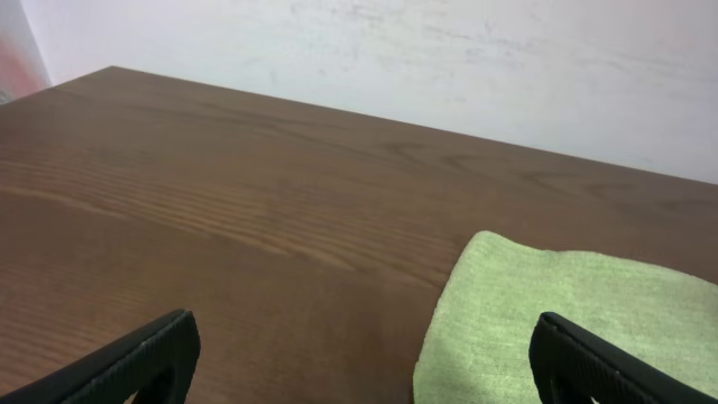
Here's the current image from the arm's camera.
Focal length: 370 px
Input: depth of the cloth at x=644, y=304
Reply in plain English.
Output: The camera sees the cloth at a depth of 34.0 cm.
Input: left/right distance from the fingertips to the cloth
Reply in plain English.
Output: Taken left-right from the claw, the cloth is located 26.7 cm right.
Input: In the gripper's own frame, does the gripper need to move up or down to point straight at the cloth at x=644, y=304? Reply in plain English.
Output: For pointing at the cloth at x=644, y=304, the required vertical shift in the gripper's frame is down.
